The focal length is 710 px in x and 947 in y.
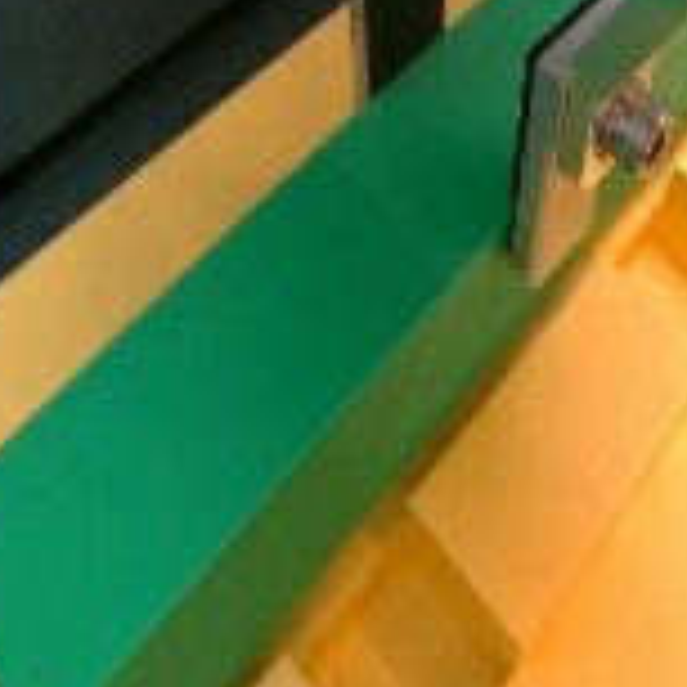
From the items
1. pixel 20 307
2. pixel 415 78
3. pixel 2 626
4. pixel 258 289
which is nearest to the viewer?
pixel 2 626

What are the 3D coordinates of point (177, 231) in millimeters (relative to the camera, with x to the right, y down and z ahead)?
(-41, -21, 180)

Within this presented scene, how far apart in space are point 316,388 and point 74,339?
0.079 metres

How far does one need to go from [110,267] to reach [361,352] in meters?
0.085

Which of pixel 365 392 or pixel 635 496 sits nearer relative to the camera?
pixel 365 392

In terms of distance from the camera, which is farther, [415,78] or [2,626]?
[415,78]

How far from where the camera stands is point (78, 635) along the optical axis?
101 mm

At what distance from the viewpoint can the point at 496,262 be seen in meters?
0.132

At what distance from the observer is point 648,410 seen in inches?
6.05

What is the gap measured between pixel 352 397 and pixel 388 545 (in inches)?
2.01

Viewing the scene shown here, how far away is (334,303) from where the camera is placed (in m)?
0.122

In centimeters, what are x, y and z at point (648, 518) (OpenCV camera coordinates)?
(6.9, 3.0, 15.4)

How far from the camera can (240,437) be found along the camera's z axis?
0.368 feet

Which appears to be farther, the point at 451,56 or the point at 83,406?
the point at 451,56

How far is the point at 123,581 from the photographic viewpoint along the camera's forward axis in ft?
0.340

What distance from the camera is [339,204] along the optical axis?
0.430 feet

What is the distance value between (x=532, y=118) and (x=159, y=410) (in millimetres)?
68

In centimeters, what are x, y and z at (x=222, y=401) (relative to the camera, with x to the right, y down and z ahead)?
(-1.9, 0.7, 11.5)

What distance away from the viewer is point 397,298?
12.2 centimetres

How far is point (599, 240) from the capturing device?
0.181m

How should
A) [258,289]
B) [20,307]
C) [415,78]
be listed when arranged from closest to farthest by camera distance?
[258,289], [415,78], [20,307]

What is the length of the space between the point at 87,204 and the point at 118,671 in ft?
0.596
